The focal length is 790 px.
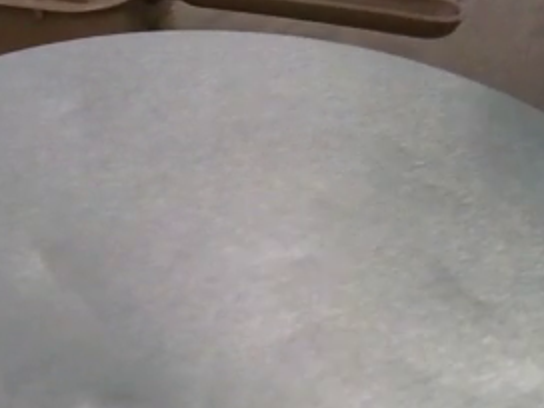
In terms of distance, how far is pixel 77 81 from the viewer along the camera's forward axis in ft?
0.284

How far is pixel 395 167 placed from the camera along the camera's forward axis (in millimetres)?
79

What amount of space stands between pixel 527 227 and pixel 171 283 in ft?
0.107

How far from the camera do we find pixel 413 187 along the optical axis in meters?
0.076

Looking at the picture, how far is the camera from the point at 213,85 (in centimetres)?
8.9

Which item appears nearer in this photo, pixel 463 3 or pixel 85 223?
pixel 85 223

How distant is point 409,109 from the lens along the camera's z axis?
88 mm

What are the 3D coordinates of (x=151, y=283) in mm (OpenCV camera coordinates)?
(-10, 6, 62)

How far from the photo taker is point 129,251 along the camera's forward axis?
0.065 meters

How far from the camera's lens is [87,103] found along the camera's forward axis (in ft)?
0.274

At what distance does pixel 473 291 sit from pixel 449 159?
0.020 meters

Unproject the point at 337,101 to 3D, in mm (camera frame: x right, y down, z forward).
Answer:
(7, -11, 88)

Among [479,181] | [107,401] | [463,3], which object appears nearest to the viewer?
[107,401]

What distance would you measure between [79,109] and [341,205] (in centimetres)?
3.0

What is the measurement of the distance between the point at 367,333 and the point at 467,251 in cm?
1.5

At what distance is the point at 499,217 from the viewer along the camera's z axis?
0.073 meters

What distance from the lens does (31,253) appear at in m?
0.063

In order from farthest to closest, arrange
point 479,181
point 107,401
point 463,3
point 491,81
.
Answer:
point 463,3 > point 491,81 > point 479,181 > point 107,401

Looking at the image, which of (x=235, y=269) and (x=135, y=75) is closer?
(x=235, y=269)

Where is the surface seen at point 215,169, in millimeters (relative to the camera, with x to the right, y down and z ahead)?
(-6, -3, 76)

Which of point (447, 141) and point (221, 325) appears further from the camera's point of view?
point (447, 141)

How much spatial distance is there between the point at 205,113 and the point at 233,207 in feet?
0.054

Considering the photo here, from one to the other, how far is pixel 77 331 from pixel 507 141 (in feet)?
0.163
